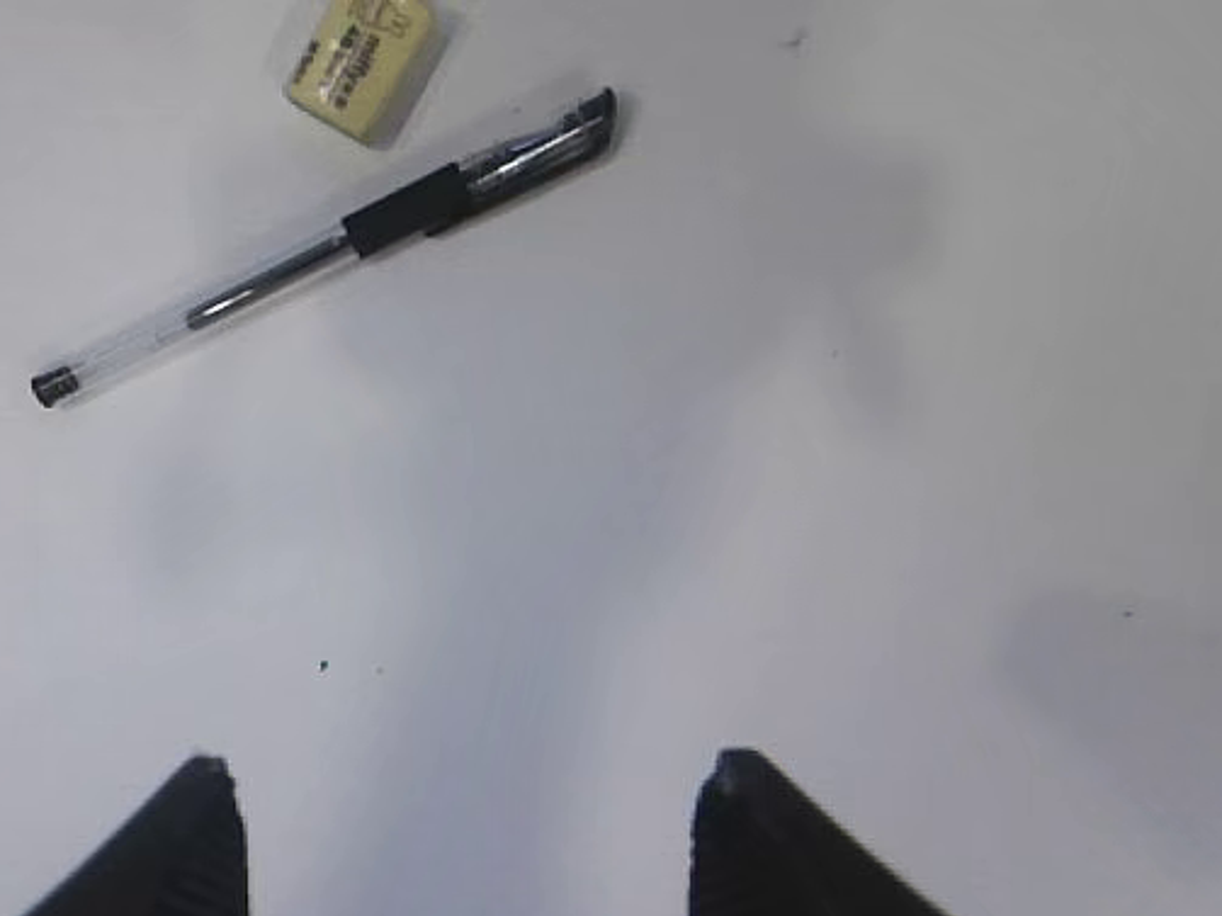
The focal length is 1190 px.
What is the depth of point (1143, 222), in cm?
27.1
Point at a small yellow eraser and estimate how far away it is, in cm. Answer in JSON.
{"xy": [360, 54], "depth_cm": 26.9}
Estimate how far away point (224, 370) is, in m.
0.287
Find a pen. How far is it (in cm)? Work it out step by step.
Position in the image: (511, 168)
Endpoints: (34, 394), (616, 117)
Apparent span = sqrt((616 - 34)**2 + (394 - 117)**2) = 645 px
Actual span ~ 14.9 cm
Depth = focal length * actual span / apparent span = 1190 * 14.9 / 645 = 27.5 cm
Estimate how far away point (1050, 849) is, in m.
0.279
